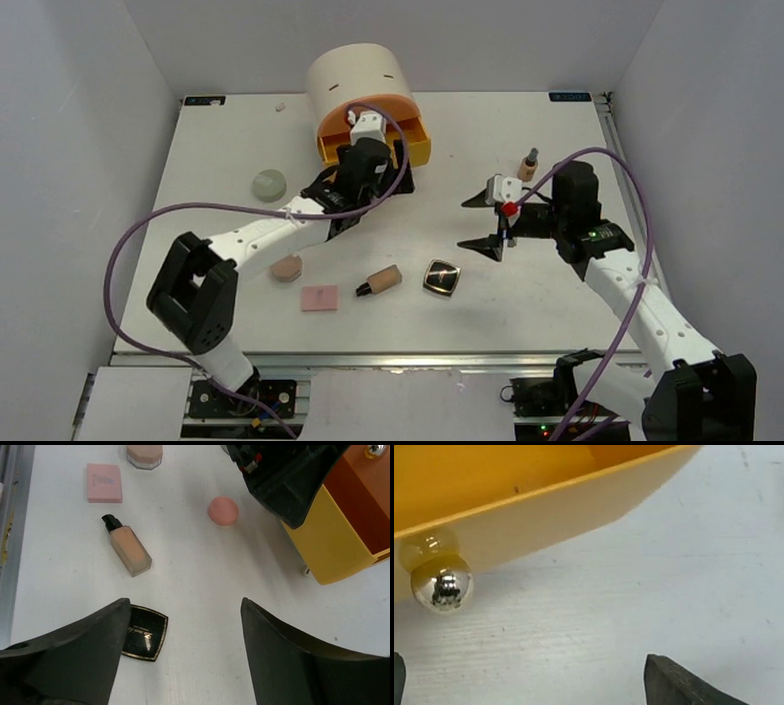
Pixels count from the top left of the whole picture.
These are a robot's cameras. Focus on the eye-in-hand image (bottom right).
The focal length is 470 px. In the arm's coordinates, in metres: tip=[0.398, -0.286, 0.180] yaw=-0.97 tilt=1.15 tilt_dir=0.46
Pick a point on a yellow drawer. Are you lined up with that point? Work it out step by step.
Yellow drawer: pixel (406, 455)
Going straight down, the gripper lands at: (455, 696)
Gap right in the picture ≈ -0.042 m
Gap up in the picture ≈ 0.102 m
Picture right, in the arm's axes = (cos(yaw), sin(yaw)) = (cos(-0.97), sin(-0.97)) = (0.565, -0.825)
Picture up, in the arm's axes = (-sin(yaw), cos(yaw)) = (0.825, 0.565)
Move = gap right × picture right + gap up × picture up = -0.042 × (0.565, -0.825) + 0.102 × (0.825, 0.565) = (0.060, 0.092) m
Target = tip + move = (0.398, -0.286) + (0.060, 0.092) = (0.458, -0.194) m
Distance to move = √(0.060² + 0.092²) = 0.110 m
Lined up (within 0.02 m)? 0.110 ≥ 0.02, so no
